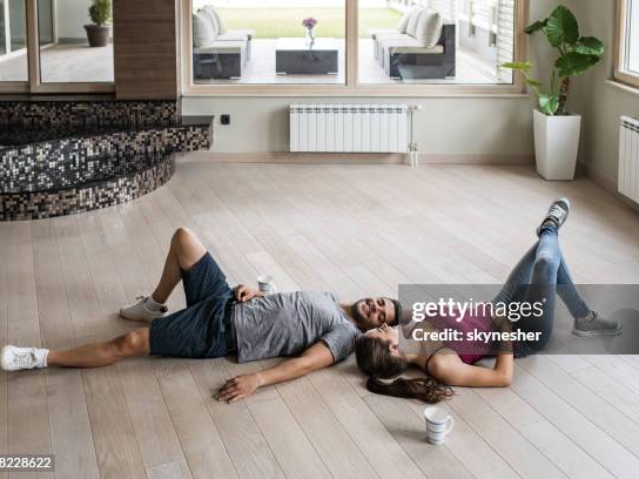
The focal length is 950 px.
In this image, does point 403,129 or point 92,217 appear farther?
point 403,129

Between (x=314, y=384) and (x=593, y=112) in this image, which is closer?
(x=314, y=384)

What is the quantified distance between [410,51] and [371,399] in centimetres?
492

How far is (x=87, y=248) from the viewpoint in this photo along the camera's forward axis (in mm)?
5591

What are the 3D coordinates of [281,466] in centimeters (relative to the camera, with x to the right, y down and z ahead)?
(-13, 75, 312)

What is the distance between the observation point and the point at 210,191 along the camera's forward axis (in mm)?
7040

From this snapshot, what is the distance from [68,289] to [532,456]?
2667 millimetres

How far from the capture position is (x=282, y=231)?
5.95 metres

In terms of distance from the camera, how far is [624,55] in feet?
22.8

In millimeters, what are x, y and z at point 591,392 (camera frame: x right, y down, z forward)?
(1059, 597, 3674)

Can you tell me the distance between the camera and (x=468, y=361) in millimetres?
3769

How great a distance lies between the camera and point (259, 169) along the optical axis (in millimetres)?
7856

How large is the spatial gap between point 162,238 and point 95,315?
1316 mm

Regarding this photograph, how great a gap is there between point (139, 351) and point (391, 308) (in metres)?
1.05

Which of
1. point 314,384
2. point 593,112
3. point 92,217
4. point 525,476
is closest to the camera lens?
point 525,476

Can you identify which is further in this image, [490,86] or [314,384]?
[490,86]

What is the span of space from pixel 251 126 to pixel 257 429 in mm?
4949

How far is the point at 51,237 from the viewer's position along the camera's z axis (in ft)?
19.1

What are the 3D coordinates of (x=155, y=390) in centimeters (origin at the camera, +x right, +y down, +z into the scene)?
(-64, 59, 371)

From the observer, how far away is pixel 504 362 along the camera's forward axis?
3.73 meters

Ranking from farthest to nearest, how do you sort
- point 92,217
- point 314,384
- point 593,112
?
1. point 593,112
2. point 92,217
3. point 314,384

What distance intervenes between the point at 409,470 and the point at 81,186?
3.95m

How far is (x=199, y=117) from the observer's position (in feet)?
25.8
